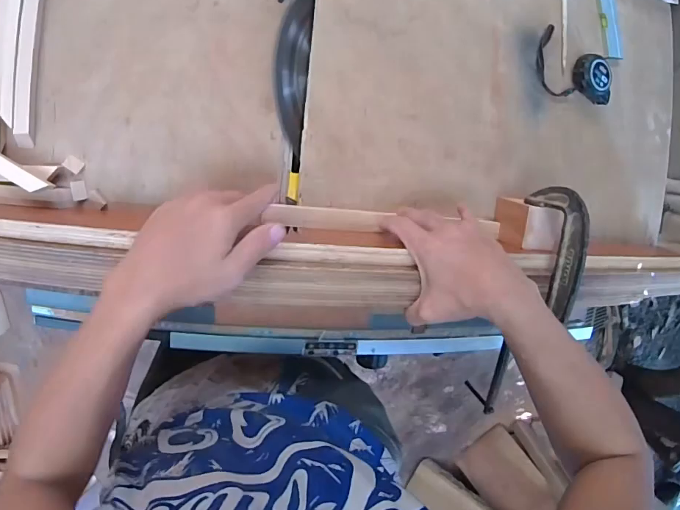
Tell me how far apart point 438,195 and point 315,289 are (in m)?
0.209

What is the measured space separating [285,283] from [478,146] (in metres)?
0.294

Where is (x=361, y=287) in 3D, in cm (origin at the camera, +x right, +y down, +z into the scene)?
(2.0, 3.0, 42.1)

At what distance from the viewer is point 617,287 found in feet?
1.656

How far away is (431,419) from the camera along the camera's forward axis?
1.862m

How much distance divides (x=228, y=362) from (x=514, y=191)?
18.11 inches

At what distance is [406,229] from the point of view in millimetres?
440

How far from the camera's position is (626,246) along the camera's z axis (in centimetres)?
63.9

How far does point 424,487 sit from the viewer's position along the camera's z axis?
1.745m

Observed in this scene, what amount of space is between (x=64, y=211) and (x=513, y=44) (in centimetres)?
58.0

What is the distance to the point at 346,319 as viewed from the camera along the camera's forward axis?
0.479m

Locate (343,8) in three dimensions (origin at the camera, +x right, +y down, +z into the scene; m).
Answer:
(0.007, -0.273, 0.450)

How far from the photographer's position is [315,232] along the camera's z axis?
47.9 cm

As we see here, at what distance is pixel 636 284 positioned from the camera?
0.519 m

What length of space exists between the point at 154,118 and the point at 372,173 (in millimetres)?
250

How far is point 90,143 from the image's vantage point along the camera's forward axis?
42.5cm

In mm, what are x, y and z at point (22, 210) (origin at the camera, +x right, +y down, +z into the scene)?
(-339, -39, 396)

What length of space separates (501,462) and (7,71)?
6.891ft
